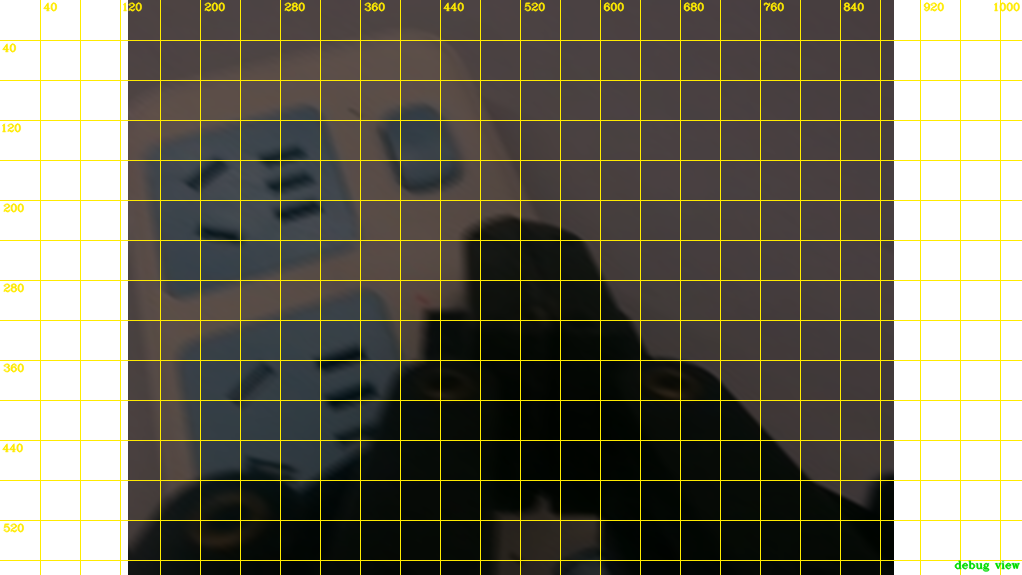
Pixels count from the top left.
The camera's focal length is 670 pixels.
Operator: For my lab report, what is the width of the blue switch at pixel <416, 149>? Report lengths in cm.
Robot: 1.2cm
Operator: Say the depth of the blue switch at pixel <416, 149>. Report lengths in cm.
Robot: 12.7cm
